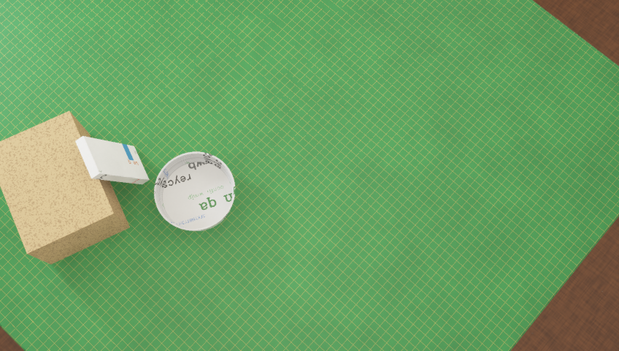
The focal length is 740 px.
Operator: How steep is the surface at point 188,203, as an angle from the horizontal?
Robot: approximately 0 deg
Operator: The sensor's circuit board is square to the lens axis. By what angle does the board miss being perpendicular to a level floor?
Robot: approximately 75 deg
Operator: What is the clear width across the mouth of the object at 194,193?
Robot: approximately 8.7 cm
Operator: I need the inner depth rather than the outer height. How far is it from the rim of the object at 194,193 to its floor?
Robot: approximately 2.3 cm
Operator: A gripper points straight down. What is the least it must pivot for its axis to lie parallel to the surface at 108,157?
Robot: approximately 23 deg
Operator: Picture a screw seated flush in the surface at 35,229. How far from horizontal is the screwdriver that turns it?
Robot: approximately 90 deg
